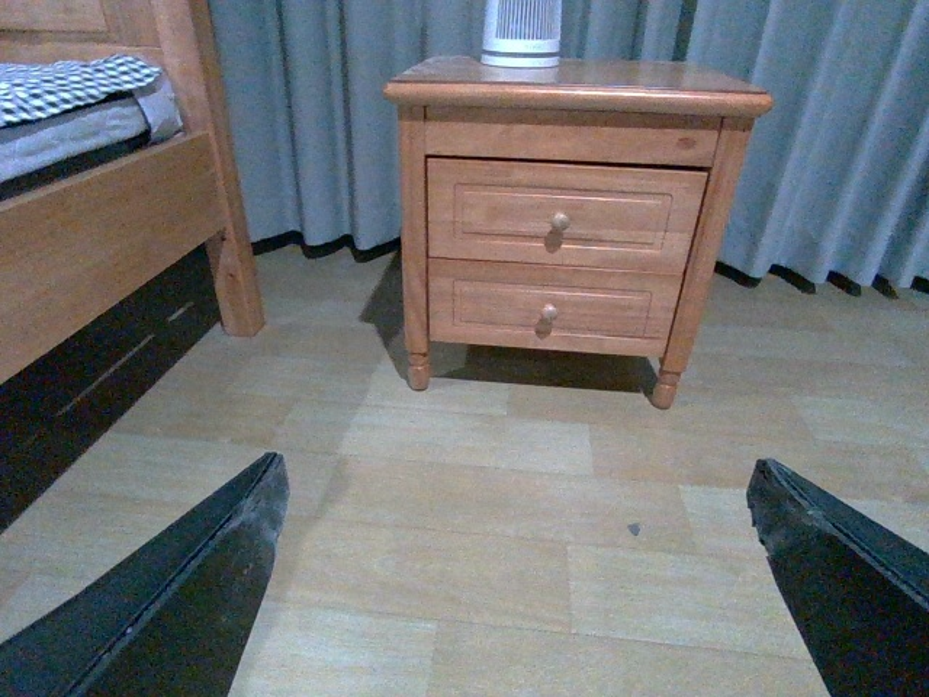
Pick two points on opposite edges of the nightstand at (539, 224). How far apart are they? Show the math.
Real span ≈ 42.1 cm
Endpoints: (404, 214), (720, 239)
Span in pixels = √((720 - 404)² + (239 - 214)²) = 317 px
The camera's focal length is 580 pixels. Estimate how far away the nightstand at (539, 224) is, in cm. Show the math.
Depth = focal length · real span / span in pixels = 580 · 42.1 / 317 = 77.0 cm
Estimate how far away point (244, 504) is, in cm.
8.4
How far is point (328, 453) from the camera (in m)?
0.839
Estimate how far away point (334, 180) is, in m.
1.265
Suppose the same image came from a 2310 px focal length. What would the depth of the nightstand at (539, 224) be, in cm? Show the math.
Depth = focal length · real span / span in pixels = 2310 · 42.1 / 317 = 306.8 cm
